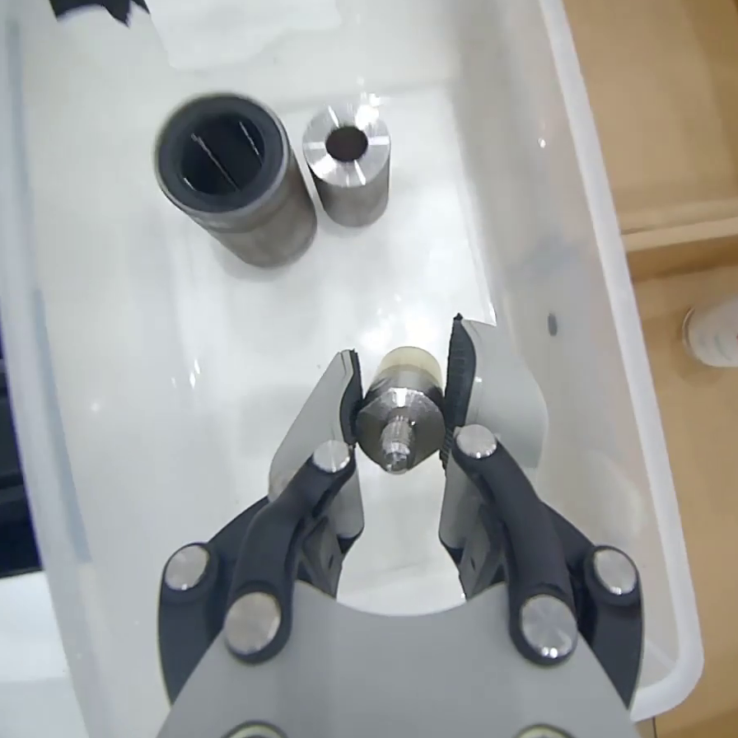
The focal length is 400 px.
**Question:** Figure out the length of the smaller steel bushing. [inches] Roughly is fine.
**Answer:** About 2 inches

